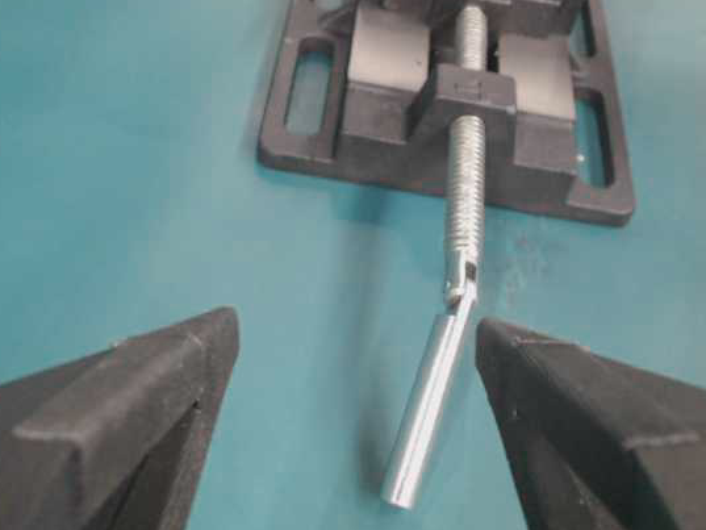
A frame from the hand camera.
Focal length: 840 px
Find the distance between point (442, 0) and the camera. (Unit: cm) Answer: 35.3
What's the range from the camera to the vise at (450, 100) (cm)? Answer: 30.1
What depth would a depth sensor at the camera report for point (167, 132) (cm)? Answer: 33.4
